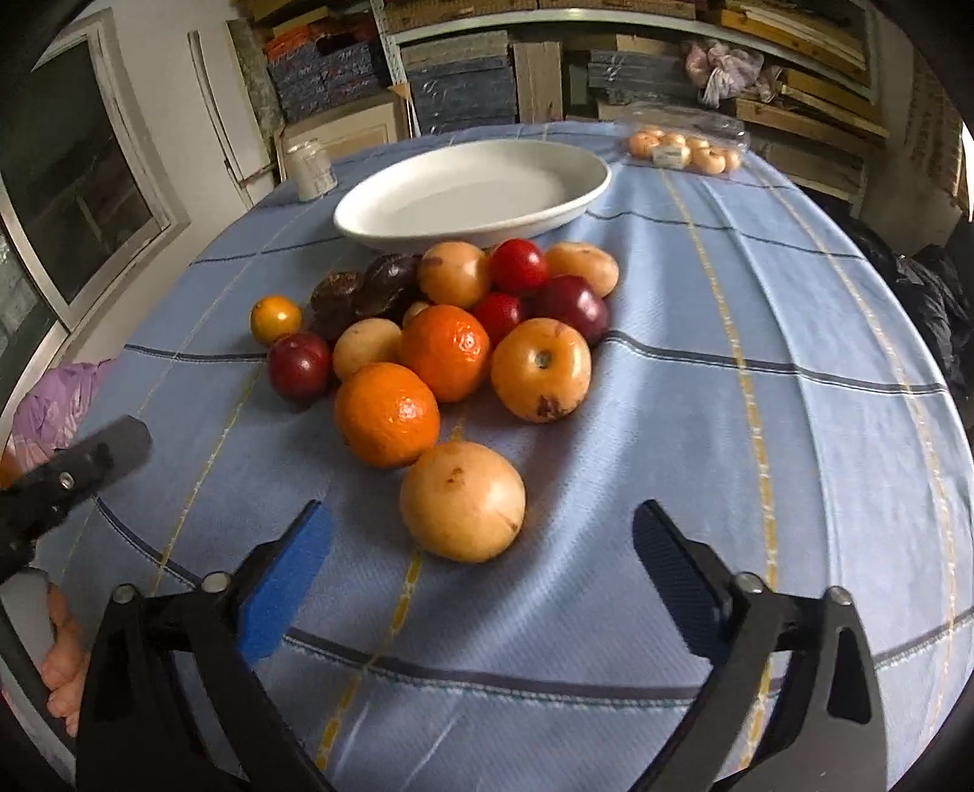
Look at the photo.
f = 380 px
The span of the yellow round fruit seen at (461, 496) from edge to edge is 46 mm.
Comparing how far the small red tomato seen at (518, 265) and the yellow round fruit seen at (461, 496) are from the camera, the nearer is the yellow round fruit.
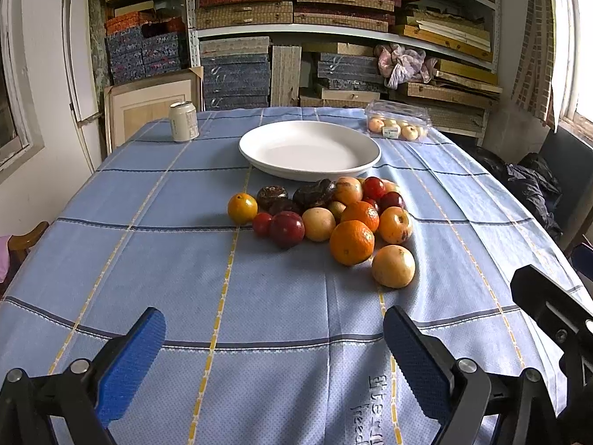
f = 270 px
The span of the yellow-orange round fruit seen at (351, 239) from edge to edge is 47 mm.
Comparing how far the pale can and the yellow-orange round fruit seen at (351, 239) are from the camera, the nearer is the yellow-orange round fruit.
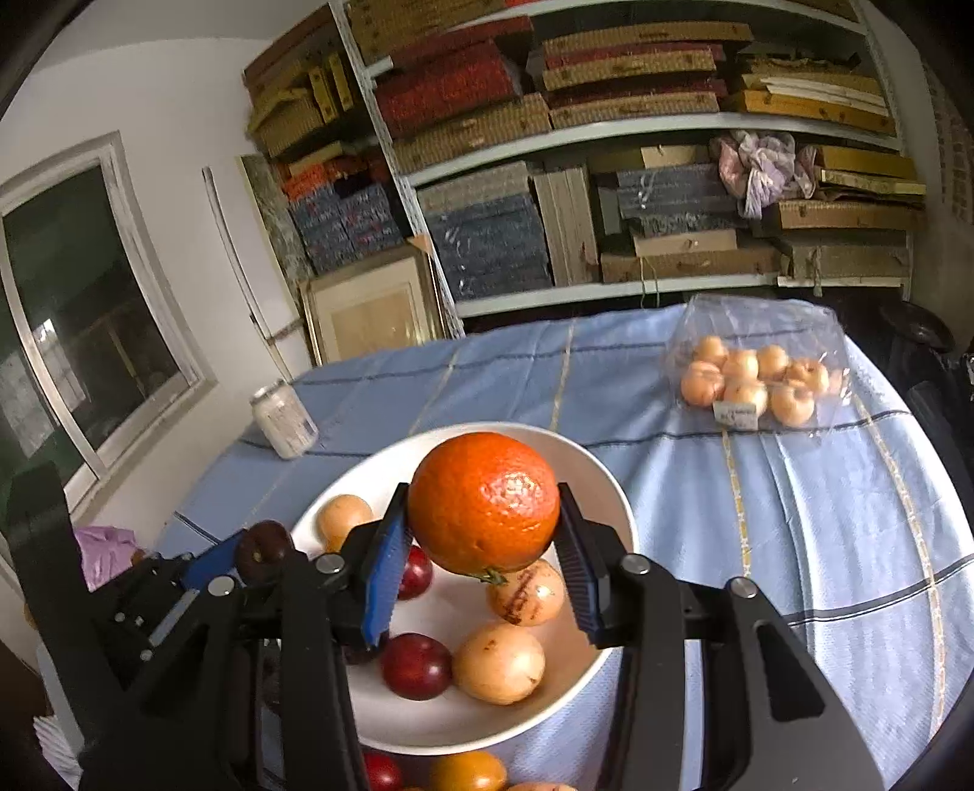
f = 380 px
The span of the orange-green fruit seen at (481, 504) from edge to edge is 42 mm.
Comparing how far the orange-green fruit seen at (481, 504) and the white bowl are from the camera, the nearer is the orange-green fruit.
